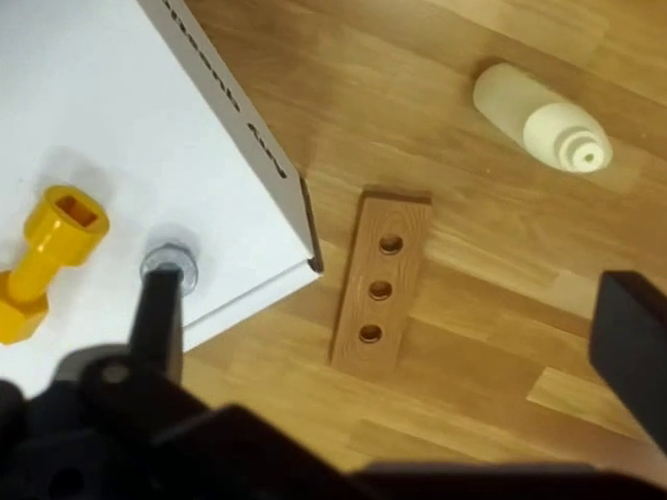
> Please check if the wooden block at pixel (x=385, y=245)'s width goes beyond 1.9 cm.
Yes.
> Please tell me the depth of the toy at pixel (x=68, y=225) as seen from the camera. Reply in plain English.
From the lens, the toy at pixel (x=68, y=225) is about 29.0 cm away.
